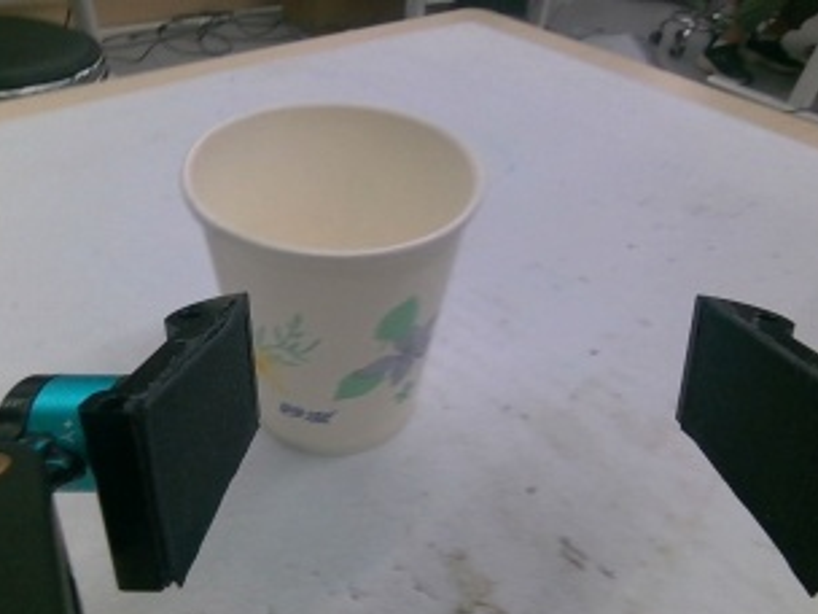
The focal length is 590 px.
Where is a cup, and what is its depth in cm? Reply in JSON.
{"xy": [332, 189], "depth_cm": 17.3}
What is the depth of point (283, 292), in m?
0.12
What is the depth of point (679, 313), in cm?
24.4
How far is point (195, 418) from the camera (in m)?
0.08
